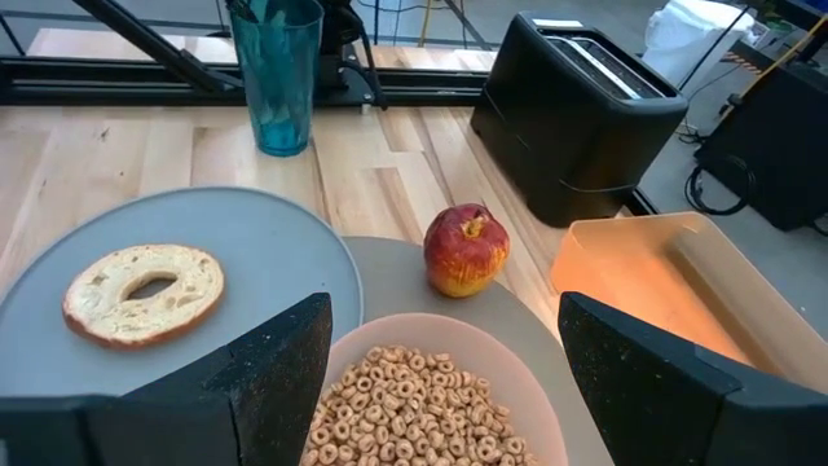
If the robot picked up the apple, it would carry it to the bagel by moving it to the left in the frame.
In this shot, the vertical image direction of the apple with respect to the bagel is up.
